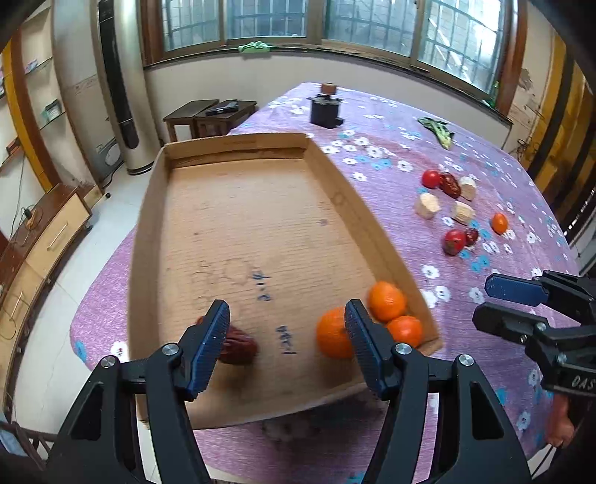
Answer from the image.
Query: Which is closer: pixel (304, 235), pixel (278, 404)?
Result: Pixel (278, 404) is nearer.
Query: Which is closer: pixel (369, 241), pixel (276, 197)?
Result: Pixel (369, 241) is nearer.
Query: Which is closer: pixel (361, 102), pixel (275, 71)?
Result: Pixel (361, 102) is nearer.
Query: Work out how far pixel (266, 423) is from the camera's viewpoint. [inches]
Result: Roughly 4.8 inches.
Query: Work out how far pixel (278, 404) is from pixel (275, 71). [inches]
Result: Close to 62.4 inches.
